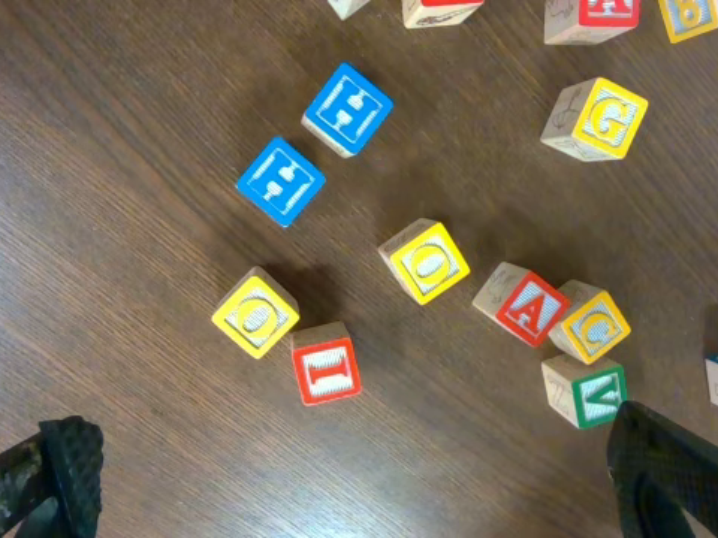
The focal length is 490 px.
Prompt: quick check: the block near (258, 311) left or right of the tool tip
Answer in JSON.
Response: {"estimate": "left"}

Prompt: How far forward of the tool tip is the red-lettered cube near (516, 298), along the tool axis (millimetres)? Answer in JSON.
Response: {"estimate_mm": 141}

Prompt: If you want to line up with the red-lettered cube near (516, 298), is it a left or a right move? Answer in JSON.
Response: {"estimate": "right"}

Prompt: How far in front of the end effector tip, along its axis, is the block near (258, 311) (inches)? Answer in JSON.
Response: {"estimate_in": 5.0}

